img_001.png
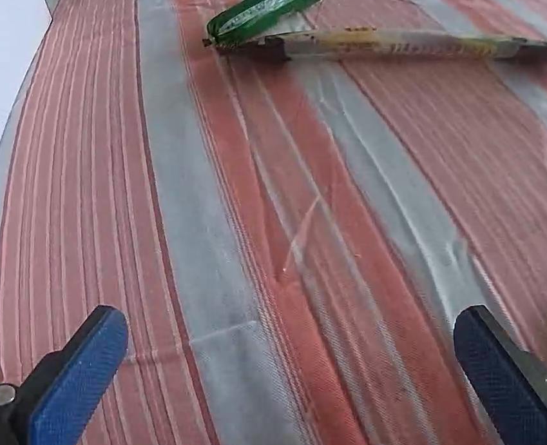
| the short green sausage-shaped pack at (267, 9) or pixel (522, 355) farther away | the short green sausage-shaped pack at (267, 9) |
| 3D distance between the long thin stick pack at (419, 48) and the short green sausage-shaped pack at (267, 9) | 4 inches |
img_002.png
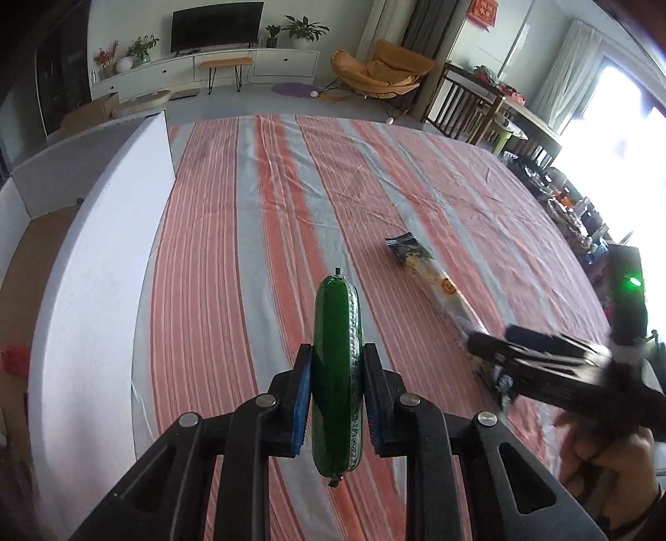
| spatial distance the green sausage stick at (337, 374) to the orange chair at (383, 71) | 92 inches |
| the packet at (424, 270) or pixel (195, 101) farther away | pixel (195, 101) |
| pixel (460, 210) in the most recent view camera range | 14 inches |
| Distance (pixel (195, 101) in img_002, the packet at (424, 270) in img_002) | 92 inches |
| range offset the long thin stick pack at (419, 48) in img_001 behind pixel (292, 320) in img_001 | 3 inches |
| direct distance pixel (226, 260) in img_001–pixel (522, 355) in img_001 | 4 inches |
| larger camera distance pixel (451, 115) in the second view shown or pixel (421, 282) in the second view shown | pixel (451, 115) in the second view shown |
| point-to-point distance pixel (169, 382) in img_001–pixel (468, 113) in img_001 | 7 inches |
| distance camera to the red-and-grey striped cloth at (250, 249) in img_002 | 9 inches |
